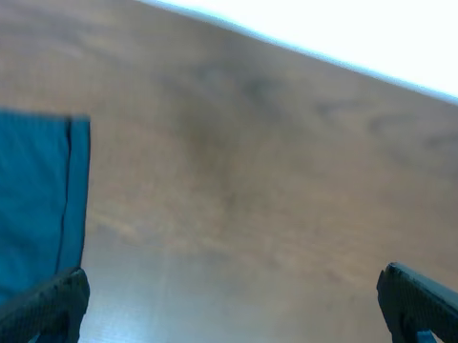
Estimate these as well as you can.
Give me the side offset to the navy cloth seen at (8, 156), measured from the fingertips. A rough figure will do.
Roughly 11 inches left.
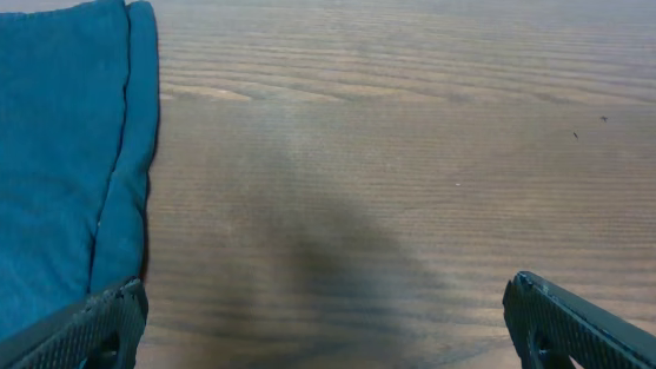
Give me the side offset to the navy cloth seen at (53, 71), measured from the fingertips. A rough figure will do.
Roughly 9 inches left.
